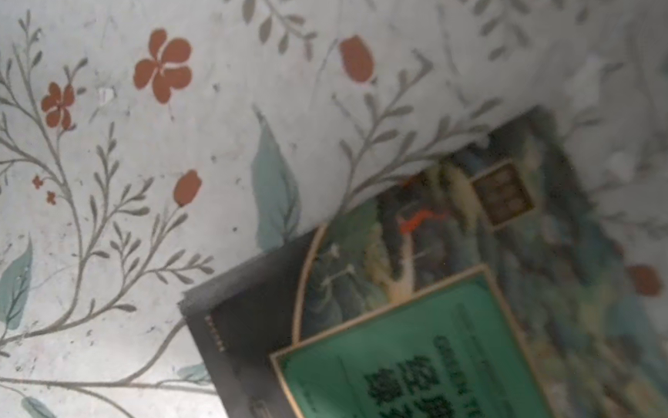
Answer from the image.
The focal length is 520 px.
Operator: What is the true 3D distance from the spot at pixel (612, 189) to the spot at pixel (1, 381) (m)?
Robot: 0.176 m
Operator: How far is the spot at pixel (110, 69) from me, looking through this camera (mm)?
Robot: 133 mm
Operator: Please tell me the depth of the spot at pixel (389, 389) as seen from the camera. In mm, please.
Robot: 122 mm
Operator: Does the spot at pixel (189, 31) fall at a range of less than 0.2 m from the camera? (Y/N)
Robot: Y
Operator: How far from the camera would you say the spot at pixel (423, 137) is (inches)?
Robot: 4.6 in
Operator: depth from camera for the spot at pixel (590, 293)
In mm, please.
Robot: 111 mm
